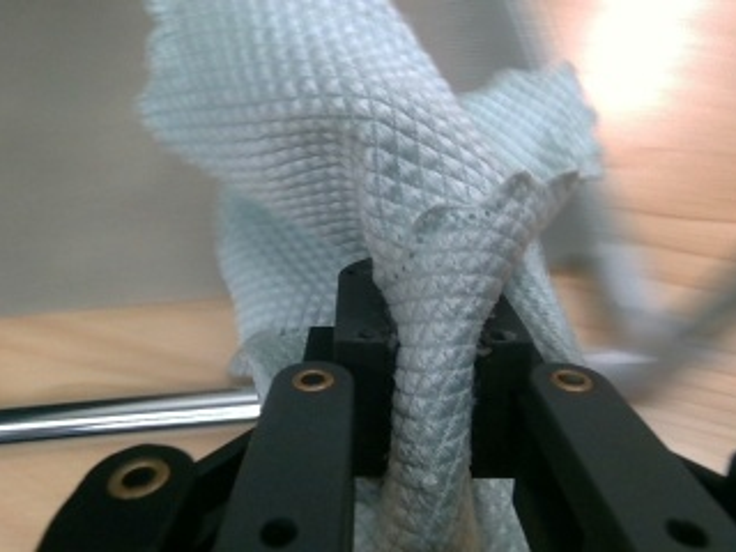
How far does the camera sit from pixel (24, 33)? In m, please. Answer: 0.182
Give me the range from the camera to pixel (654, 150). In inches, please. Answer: 5.8
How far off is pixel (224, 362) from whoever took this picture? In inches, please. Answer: 4.7
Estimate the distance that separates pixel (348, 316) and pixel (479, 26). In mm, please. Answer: 142
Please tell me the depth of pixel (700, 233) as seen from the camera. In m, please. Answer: 0.135
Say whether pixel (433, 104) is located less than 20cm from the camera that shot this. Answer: yep
